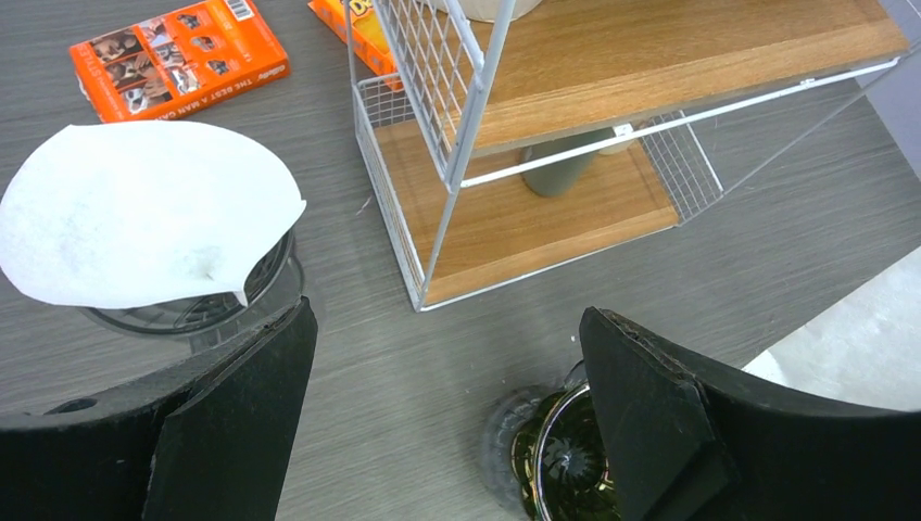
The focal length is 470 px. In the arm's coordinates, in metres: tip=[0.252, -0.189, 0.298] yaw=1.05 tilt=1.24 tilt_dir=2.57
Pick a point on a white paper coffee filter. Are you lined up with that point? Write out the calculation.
White paper coffee filter: at (148, 206)
Going straight down, the gripper lands at: (403, 397)
Error right in the image ≈ -0.126 m
Error up in the image ≈ 0.058 m
Image right, in the arm's axes = (cos(yaw), sin(yaw)) = (cos(1.05), sin(1.05)) = (0.498, 0.867)
Image up, in the arm's axes = (-sin(yaw), cos(yaw)) = (-0.867, 0.498)
Move = error right * image right + error up * image up = -0.126 * (0.498, 0.867) + 0.058 * (-0.867, 0.498) = (-0.113, -0.080) m
Goal = tip + move = (0.252, -0.189) + (-0.113, -0.080) = (0.139, -0.269) m
Distance to move = sqrt((-0.113)^2 + (-0.080)^2) = 0.138 m
Lined up (within 0.02 m)? 0.138 >= 0.02, so no
